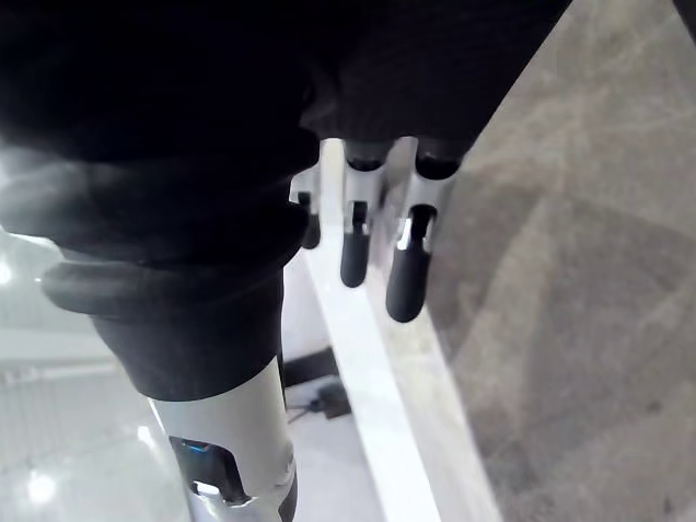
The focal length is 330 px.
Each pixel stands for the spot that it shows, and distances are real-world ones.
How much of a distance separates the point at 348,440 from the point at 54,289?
602 mm

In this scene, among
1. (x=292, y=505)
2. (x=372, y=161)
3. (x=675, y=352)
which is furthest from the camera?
(x=675, y=352)

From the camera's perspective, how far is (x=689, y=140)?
18.7 cm

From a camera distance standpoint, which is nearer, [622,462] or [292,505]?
[292,505]

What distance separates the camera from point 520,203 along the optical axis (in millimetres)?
178

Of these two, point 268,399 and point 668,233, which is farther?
point 668,233

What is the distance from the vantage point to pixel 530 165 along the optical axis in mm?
182

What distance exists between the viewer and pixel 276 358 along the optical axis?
8.4 cm

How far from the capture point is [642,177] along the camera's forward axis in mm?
183

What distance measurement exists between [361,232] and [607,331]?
133 millimetres

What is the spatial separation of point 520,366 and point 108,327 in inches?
6.72

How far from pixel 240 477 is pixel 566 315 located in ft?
0.542

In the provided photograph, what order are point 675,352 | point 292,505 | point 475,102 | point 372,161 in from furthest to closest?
point 675,352 → point 372,161 → point 292,505 → point 475,102

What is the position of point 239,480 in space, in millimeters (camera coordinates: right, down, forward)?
(-29, 60, 87)

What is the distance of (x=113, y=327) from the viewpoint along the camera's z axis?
6.1 centimetres

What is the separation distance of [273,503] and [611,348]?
171mm

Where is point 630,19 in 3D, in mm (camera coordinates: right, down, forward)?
(166, -142, 199)

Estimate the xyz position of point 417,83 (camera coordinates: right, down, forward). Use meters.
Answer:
(0.013, -0.034, 0.065)

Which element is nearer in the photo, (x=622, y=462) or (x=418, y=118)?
(x=418, y=118)

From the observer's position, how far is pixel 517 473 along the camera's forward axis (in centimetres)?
15.5

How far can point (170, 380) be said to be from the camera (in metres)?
0.069

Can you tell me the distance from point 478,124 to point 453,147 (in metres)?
0.015

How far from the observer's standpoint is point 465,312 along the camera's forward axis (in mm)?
168
